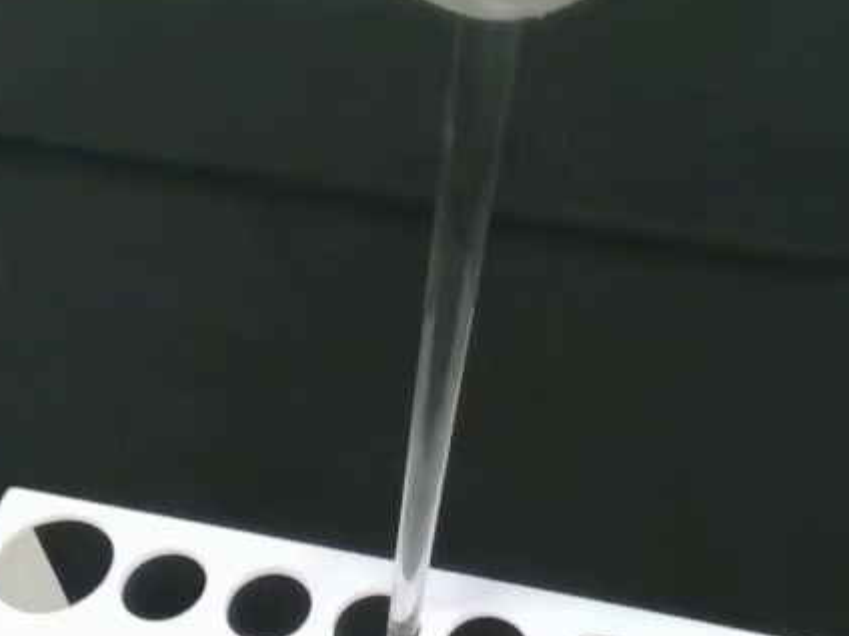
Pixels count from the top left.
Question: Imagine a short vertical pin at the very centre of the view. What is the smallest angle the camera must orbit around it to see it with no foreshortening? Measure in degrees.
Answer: 45

